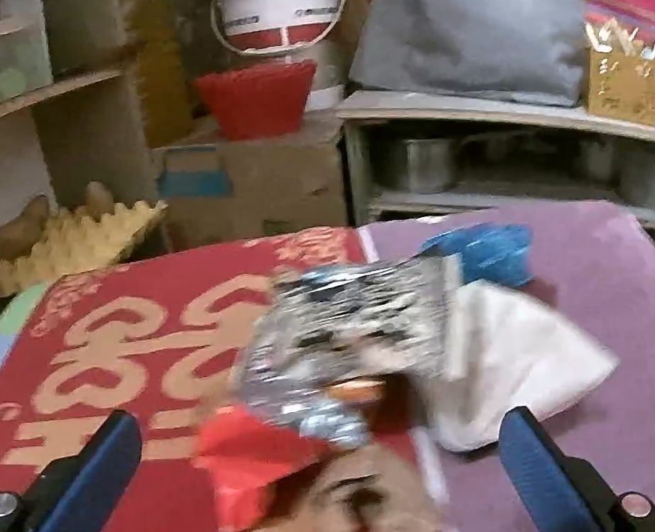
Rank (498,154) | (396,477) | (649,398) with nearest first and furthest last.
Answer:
(396,477), (649,398), (498,154)

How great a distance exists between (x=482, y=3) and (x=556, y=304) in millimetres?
642

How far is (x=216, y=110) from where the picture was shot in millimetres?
748

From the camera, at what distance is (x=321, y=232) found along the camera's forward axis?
43.5 cm

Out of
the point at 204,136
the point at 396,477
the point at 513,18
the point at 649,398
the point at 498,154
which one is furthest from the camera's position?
the point at 498,154

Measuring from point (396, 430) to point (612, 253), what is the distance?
0.304 metres

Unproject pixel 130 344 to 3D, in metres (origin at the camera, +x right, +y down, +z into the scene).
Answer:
(-0.160, 0.062, 0.327)

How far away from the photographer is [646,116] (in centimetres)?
62.8

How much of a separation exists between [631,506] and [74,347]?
388 millimetres

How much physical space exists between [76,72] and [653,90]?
104.7 centimetres

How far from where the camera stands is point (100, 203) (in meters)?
0.704

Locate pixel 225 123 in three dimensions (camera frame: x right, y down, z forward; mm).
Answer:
(-185, -262, 759)

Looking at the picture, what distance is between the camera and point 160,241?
79.7 centimetres

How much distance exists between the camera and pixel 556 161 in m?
0.990

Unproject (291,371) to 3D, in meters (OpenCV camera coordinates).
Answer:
(-0.016, 0.047, 0.192)

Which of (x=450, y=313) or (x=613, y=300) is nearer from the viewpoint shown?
(x=450, y=313)

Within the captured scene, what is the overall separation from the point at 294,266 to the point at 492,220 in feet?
0.725

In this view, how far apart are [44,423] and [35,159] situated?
0.706m

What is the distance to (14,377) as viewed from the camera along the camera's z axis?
299 millimetres

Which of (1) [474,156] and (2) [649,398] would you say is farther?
(1) [474,156]

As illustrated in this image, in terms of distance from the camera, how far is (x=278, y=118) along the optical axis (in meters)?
0.753

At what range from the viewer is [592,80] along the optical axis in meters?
0.650

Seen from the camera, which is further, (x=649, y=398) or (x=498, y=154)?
(x=498, y=154)
